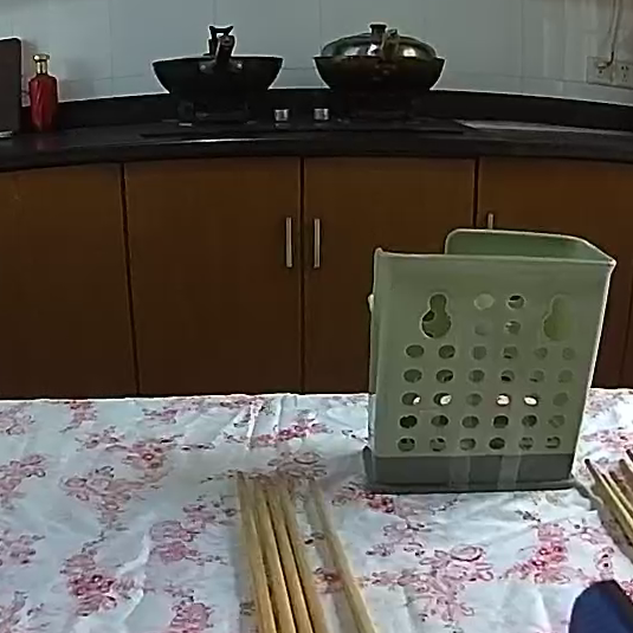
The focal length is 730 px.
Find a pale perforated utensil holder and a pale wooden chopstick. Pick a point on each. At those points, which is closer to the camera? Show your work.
Pale perforated utensil holder: at (484, 333), depth ≈ 38.1 cm
Pale wooden chopstick: at (279, 493), depth ≈ 41.9 cm
Compare the depths: 38.1 < 41.9
Closer: pale perforated utensil holder
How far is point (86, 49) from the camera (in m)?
1.871
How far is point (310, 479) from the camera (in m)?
0.435
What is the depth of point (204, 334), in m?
1.607
